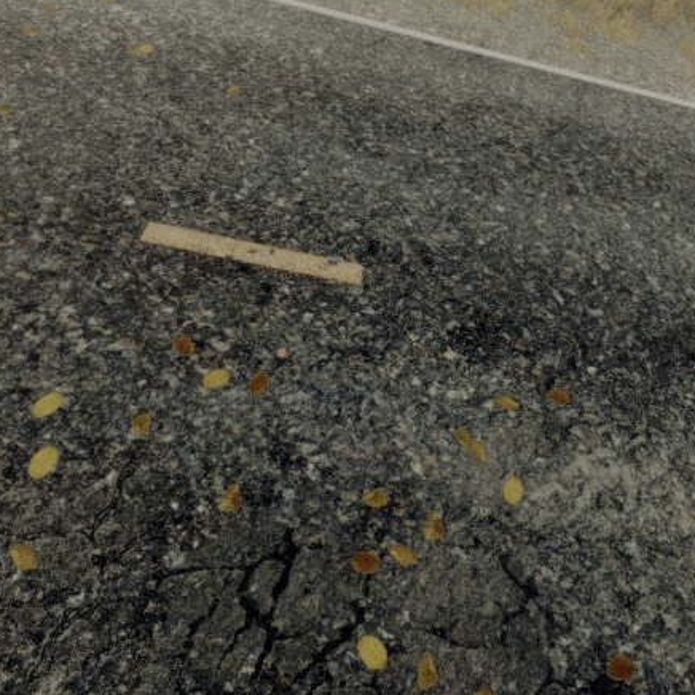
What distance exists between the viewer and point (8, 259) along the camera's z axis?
3361 millimetres

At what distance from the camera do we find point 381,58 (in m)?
5.03

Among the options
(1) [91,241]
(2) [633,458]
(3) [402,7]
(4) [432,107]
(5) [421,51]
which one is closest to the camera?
(2) [633,458]

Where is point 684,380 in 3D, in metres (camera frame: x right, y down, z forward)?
(2.45, 0.23, 3.50)

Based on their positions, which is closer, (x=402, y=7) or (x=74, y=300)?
(x=74, y=300)

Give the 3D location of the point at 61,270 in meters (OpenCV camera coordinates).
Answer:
(-1.77, -0.51, 3.37)

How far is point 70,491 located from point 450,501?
1975 millimetres

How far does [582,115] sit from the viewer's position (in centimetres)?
501

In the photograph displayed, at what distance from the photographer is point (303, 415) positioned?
3106 mm

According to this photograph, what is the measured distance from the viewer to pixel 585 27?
20.2ft

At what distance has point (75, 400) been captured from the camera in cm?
302

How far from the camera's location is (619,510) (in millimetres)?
3038

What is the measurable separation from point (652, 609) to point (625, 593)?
0.54 feet

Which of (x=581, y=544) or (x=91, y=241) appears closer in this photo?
(x=581, y=544)

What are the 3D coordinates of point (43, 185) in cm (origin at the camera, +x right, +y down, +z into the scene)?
(-207, -114, 365)

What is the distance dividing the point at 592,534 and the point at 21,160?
14.7 ft

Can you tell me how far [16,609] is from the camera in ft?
8.54

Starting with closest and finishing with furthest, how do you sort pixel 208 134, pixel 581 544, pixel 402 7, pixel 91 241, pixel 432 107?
pixel 581 544, pixel 91 241, pixel 208 134, pixel 432 107, pixel 402 7

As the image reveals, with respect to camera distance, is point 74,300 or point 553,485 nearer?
point 553,485

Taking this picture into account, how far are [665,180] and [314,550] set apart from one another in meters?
4.63

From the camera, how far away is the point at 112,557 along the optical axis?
8.92ft

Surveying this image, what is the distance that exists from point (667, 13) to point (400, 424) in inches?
303

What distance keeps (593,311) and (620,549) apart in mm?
1639
